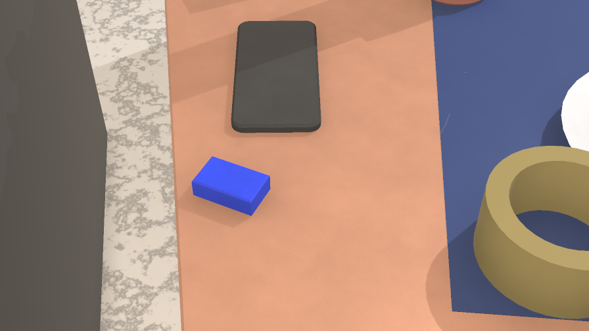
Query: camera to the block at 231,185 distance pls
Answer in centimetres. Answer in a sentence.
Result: From the lens, the block at 231,185 is about 53.3 cm away.
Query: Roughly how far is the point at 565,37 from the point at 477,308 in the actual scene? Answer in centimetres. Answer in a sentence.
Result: The actual distance between the point at 565,37 and the point at 477,308 is close to 31.7 cm.
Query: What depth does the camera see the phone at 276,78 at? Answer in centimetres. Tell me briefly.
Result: The phone at 276,78 is at a depth of 63.1 cm.
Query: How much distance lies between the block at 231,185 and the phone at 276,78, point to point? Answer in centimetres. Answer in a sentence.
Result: The distance from the block at 231,185 to the phone at 276,78 is 13.4 cm.
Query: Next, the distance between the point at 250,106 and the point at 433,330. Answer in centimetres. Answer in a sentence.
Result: Between the point at 250,106 and the point at 433,330, the distance is 23.4 cm.
